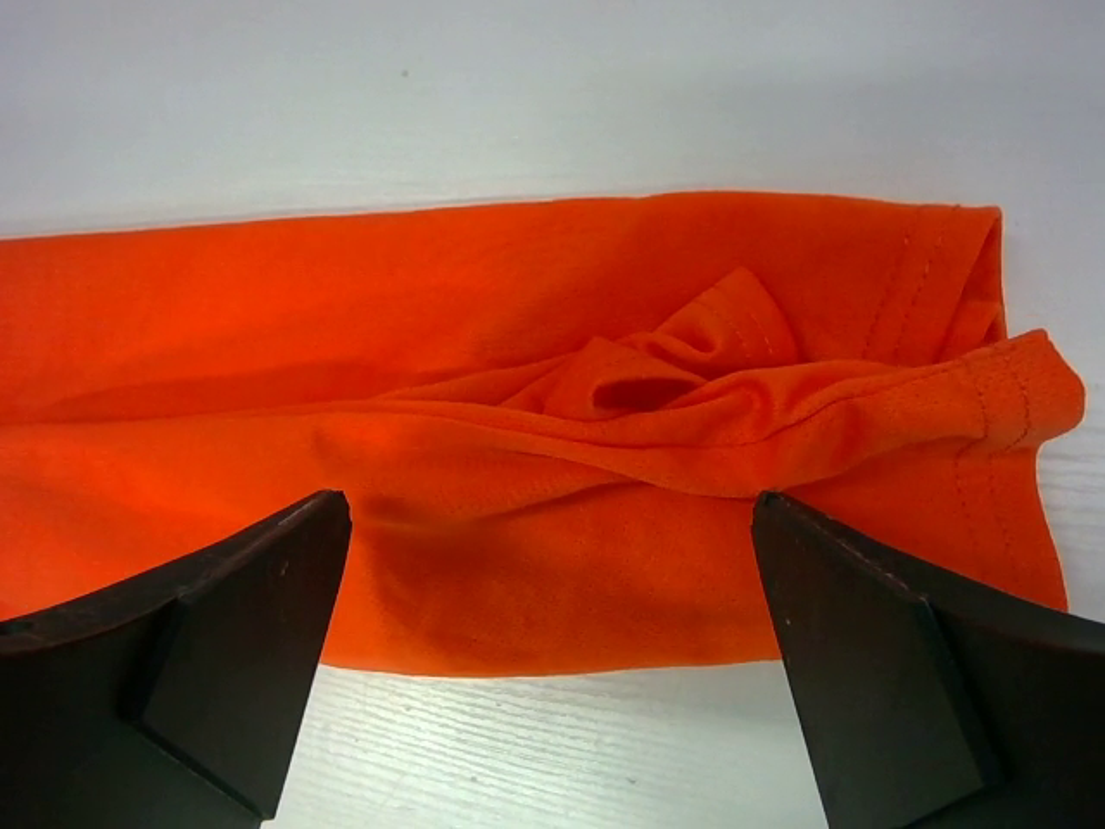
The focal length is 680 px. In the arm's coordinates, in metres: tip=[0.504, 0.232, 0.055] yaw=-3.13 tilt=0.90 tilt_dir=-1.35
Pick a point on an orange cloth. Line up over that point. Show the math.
Orange cloth: at (549, 396)
Where the gripper would land: (550, 505)
Error right in the image: about -0.003 m
Error up in the image: about 0.025 m
Image right, in the arm's axes = (cos(yaw), sin(yaw)) = (cos(-3.13), sin(-3.13)) = (-1.000, -0.012)
Image up, in the arm's axes = (-sin(yaw), cos(yaw)) = (0.012, -1.000)
Move = error right * image right + error up * image up = -0.003 * (-1.000, -0.012) + 0.025 * (0.012, -1.000) = (0.003, -0.025) m
Target = tip + move = (0.504, 0.232) + (0.003, -0.025) = (0.507, 0.207) m
Distance to move = sqrt(0.003^2 + (-0.025)^2) = 0.025 m
Lined up already (within 0.02 m)? 0.025 >= 0.02, so no
